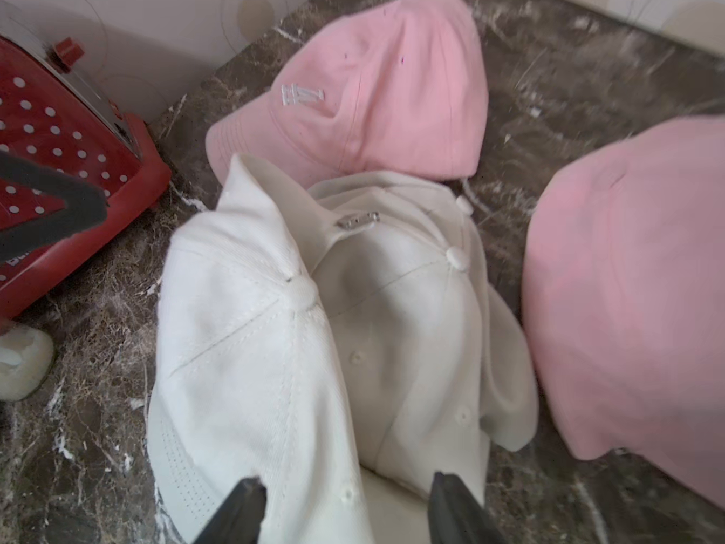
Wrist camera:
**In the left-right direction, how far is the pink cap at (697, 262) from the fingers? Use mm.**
Around 148 millimeters right.

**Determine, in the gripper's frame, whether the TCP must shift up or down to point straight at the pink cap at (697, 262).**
Go up.

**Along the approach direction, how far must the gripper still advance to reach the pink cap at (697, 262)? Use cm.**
Close to 8.2 centimeters.

